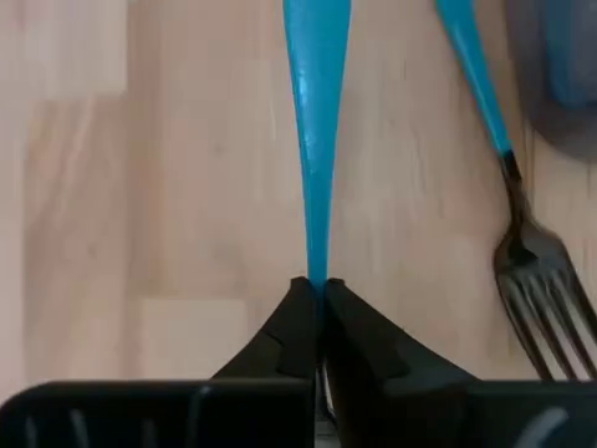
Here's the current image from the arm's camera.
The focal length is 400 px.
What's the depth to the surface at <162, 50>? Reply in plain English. The depth is 15.3 cm.
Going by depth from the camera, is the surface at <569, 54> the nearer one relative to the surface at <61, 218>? Yes
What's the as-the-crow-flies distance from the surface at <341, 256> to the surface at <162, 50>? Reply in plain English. Close to 10.3 cm.
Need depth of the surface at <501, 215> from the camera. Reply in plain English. The depth is 13.0 cm.
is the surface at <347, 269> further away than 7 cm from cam Yes
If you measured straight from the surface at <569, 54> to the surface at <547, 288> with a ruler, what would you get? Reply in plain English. roughly 6.8 cm
